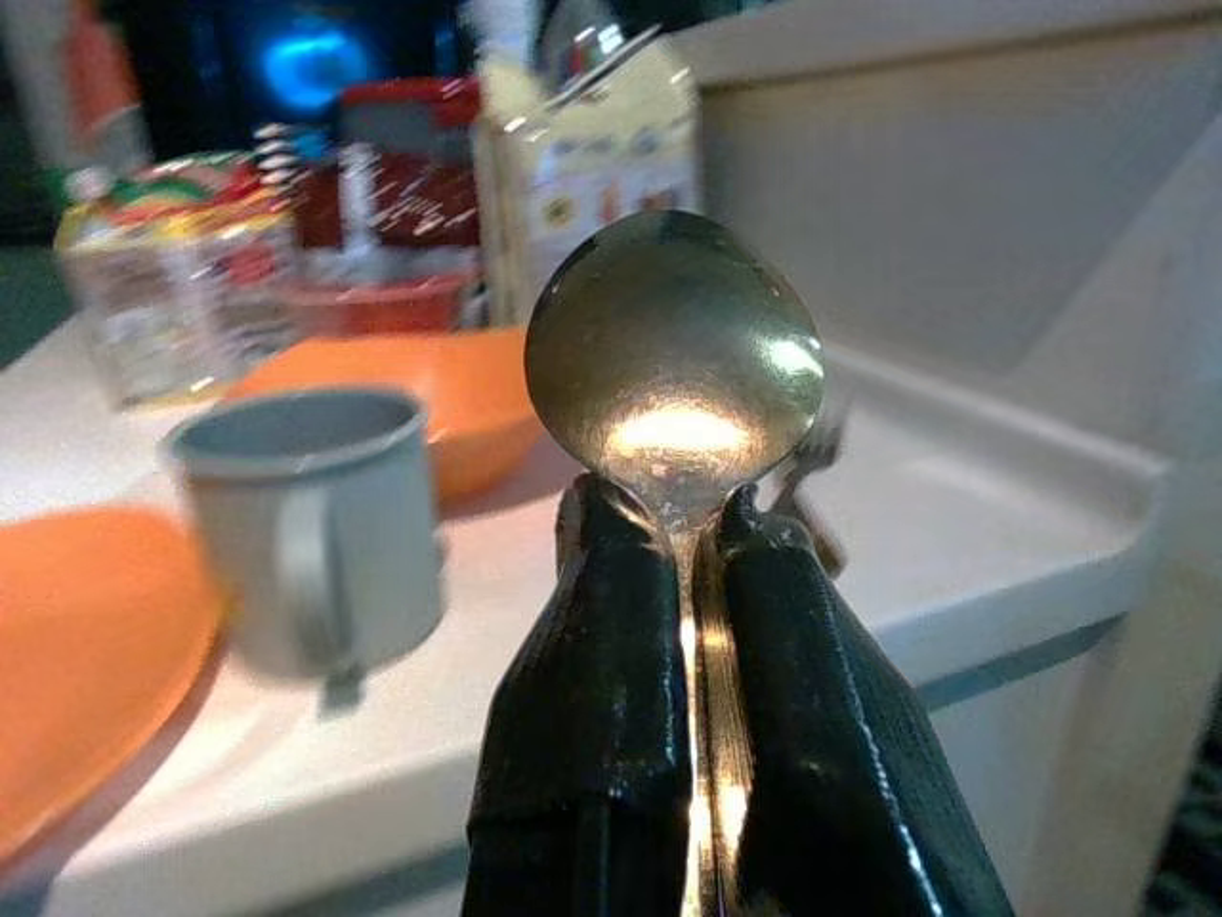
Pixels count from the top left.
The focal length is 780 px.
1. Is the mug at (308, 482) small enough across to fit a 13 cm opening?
yes
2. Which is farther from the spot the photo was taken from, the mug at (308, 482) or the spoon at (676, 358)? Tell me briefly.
the mug
